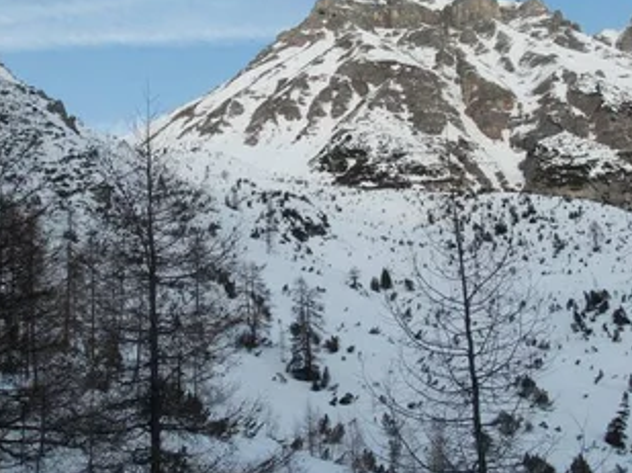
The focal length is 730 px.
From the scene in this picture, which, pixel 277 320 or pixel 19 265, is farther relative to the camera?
pixel 277 320

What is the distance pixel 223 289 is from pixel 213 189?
20.3 meters

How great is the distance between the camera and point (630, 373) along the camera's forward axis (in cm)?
3381

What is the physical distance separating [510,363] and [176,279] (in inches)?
168

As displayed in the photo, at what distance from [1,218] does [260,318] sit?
2993 centimetres

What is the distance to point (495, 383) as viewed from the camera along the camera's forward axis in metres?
8.58

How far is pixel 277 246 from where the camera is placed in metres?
52.8

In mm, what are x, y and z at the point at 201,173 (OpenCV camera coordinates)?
(-10895, -6021, 69101)

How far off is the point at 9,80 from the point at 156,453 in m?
63.7

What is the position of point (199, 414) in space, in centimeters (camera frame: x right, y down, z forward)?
(-148, 225, 920)

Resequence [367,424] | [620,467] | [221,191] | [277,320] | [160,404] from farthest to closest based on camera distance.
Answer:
[221,191] > [277,320] > [367,424] > [620,467] > [160,404]

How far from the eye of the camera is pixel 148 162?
32.8 ft

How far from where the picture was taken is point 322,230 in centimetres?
5831

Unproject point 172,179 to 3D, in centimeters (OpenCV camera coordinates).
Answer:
(-203, -81, 1029)

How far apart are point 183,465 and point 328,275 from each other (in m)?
40.9

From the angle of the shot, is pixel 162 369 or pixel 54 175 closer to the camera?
pixel 162 369

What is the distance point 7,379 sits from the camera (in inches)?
436

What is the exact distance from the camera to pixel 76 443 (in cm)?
923

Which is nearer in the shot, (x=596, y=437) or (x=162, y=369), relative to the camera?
(x=162, y=369)

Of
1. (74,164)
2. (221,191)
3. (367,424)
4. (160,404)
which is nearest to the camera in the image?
(160,404)

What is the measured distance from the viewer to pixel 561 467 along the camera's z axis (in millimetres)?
26149

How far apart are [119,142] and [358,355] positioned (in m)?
29.3

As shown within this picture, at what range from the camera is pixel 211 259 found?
31.9 ft
